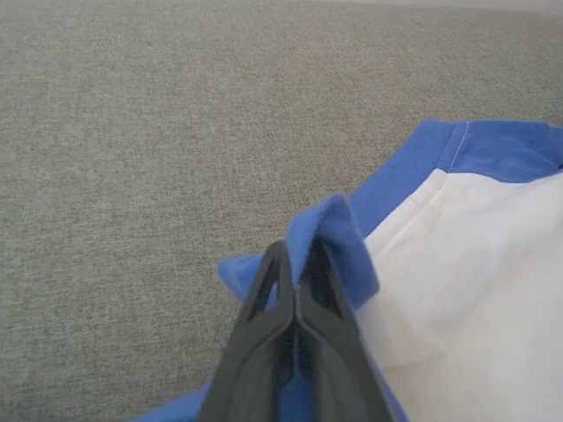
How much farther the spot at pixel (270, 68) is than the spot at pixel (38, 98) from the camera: 3.9 centimeters.
